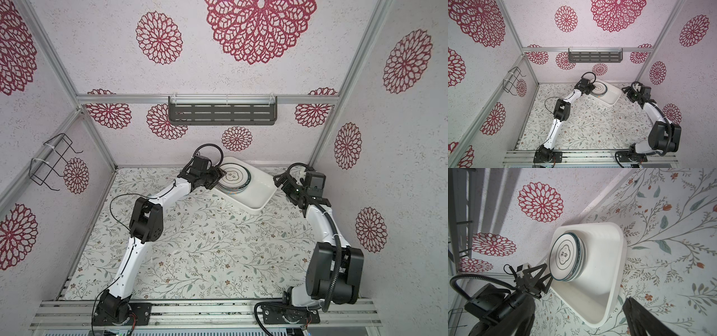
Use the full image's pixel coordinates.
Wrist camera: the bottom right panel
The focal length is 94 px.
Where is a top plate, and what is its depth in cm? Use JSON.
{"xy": [563, 253], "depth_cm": 41.3}
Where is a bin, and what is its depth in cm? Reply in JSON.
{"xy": [605, 269], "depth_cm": 30.5}
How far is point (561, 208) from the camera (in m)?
0.420
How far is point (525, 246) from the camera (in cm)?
57.4
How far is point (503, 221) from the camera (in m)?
0.409
